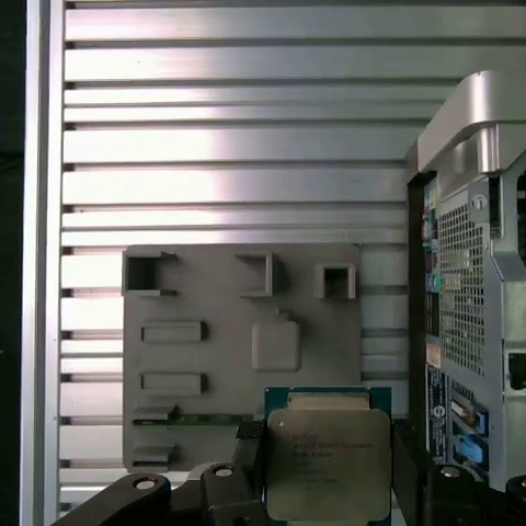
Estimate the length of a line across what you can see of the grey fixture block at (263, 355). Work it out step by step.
Real size ≈ 21.6 cm
Endpoints: (124, 357), (359, 355)
Size in pixels = √((359 - 124)² + (357 - 355)²) = 235 px
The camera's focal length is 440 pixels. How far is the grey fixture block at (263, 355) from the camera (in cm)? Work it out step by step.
Depth = focal length · real size / size in pixels = 440 · 21.6 / 235 = 40.4 cm
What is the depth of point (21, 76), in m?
1.29
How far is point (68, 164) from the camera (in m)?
0.41
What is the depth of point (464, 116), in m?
0.25
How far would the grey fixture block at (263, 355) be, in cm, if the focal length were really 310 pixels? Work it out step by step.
Depth = focal length · real size / size in pixels = 310 · 21.6 / 235 = 28.5 cm
